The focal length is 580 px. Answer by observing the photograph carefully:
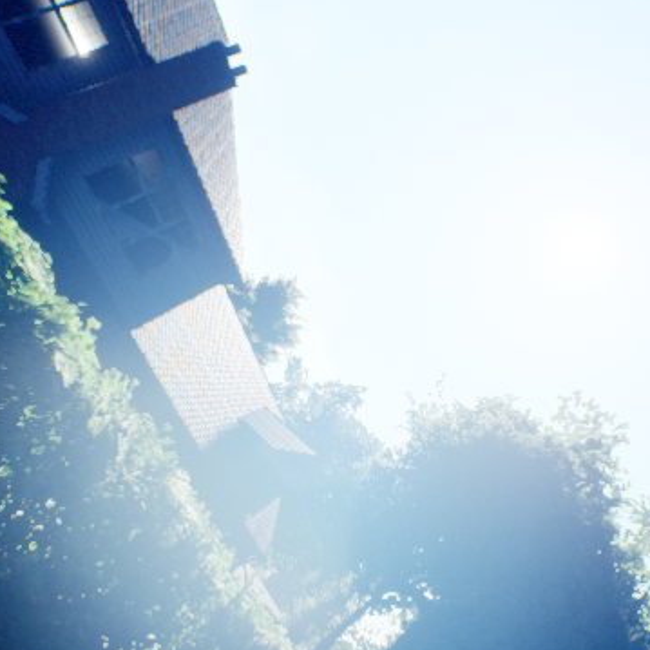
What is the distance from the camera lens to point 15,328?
5.75m

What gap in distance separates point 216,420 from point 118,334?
16.6ft

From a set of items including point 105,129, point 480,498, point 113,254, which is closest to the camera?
point 105,129

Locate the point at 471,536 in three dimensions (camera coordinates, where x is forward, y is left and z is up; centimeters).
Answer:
(4352, -1170, -1696)

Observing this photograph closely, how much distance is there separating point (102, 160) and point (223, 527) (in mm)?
12347

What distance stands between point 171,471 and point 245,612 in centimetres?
310

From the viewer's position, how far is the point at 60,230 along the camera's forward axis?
14.9 m

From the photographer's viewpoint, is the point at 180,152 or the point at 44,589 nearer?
the point at 44,589

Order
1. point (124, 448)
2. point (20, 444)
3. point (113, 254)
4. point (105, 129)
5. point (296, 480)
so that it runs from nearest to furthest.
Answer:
point (20, 444) → point (124, 448) → point (105, 129) → point (113, 254) → point (296, 480)

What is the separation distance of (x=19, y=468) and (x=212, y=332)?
14891 mm

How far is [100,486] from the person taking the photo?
666 cm

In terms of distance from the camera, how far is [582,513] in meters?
37.5

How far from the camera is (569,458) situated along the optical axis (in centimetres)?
4169

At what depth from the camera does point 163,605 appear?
778cm

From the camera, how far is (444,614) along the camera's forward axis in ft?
143

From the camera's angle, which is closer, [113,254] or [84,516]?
[84,516]

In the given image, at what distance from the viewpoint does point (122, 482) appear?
22.2 ft

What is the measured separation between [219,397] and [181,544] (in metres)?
13.1

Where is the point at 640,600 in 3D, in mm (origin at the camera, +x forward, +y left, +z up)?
(26658, -15964, -13960)

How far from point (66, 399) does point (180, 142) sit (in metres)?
10.6

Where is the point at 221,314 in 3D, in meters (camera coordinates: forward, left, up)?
(22.35, 3.79, 0.25)

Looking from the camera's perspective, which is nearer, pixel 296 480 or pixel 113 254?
pixel 113 254

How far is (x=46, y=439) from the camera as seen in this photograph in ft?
20.3
